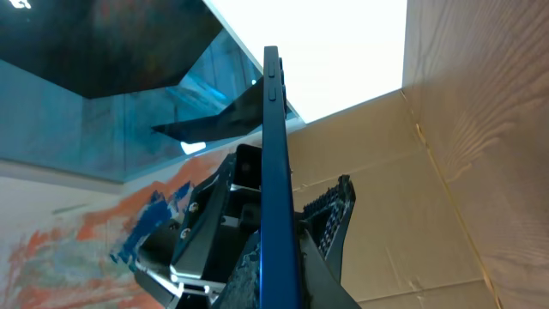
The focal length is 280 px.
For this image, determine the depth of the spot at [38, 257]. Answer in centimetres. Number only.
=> 128.8
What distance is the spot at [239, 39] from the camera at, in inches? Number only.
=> 24.2
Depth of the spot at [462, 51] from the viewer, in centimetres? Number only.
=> 42.5
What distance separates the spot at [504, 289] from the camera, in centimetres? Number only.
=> 60.4
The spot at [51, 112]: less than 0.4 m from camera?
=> No
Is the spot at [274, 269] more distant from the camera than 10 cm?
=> No
